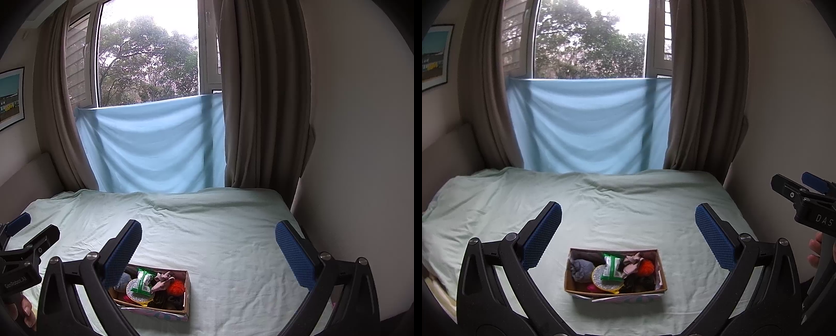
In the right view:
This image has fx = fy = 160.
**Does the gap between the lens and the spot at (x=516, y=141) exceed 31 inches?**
yes

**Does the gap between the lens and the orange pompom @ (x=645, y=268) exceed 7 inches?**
yes

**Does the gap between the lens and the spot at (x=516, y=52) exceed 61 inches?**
no

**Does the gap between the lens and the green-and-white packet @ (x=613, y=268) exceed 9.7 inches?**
yes

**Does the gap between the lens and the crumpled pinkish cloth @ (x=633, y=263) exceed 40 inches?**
no

